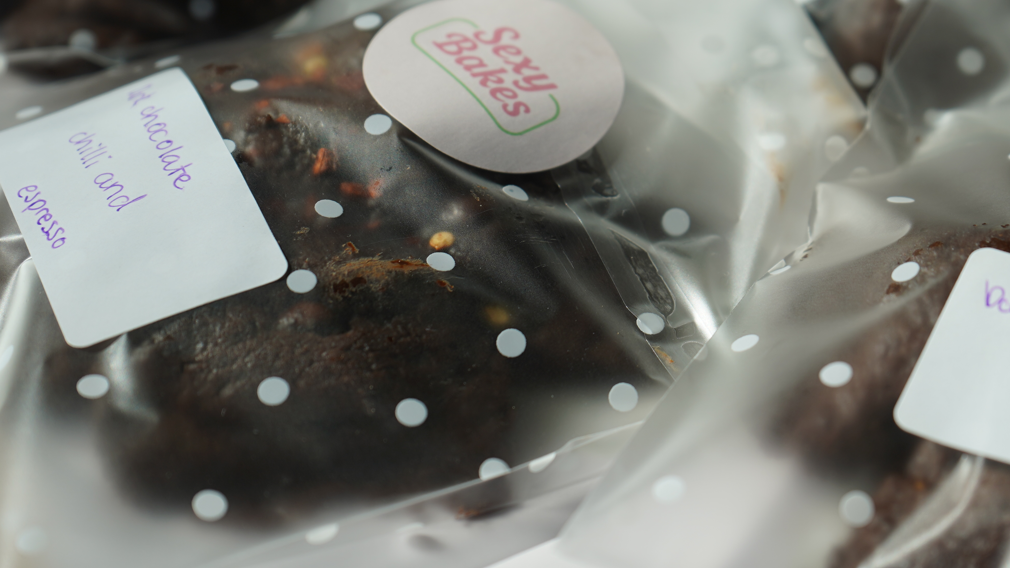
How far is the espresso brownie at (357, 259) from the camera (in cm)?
33.8
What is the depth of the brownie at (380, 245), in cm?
33.8
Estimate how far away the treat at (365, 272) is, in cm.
33.8
